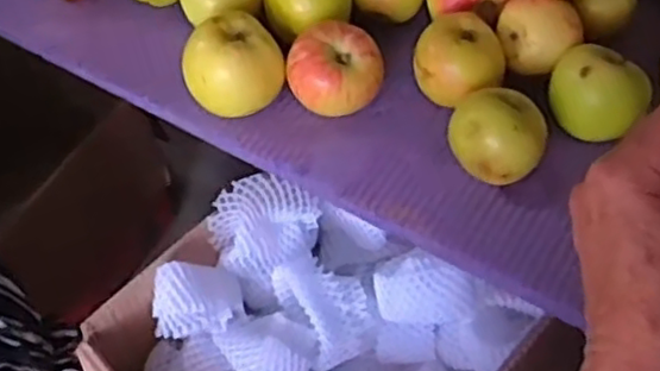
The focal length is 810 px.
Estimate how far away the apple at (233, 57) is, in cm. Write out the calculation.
Opposite edges: (232, 10), (232, 119)
Actual size ≈ 7.8 cm
Size in the image = 119 - 10 = 109 px
Depth = focal length * actual size / size in the image = 810 * 7.8 / 109 = 58.0 cm
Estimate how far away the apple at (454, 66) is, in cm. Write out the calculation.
Opposite edges: (455, 12), (455, 106)
Actual size ≈ 6.6 cm
Size in the image = 106 - 12 = 94 px
Depth = focal length * actual size / size in the image = 810 * 6.6 / 94 = 56.9 cm
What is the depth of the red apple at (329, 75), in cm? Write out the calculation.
Opposite edges: (286, 69), (385, 69)
Actual size ≈ 7.0 cm
Size in the image = 385 - 286 = 99 px
Depth = focal length * actual size / size in the image = 810 * 7.0 / 99 = 57.3 cm
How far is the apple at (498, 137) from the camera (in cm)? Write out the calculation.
Opposite edges: (447, 135), (549, 135)
Actual size ≈ 6.7 cm
Size in the image = 549 - 447 = 102 px
Depth = focal length * actual size / size in the image = 810 * 6.7 / 102 = 53.2 cm
